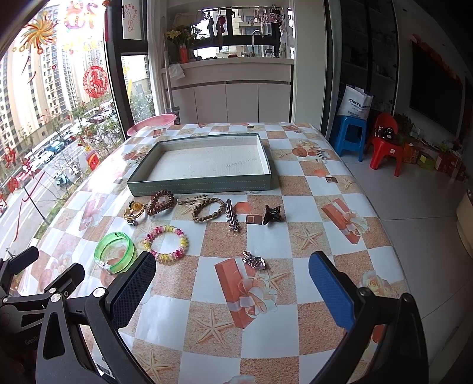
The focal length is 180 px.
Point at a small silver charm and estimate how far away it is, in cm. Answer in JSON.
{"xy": [257, 263], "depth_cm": 22.9}
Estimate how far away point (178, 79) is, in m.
1.326
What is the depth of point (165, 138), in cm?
58.7
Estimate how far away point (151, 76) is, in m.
1.283
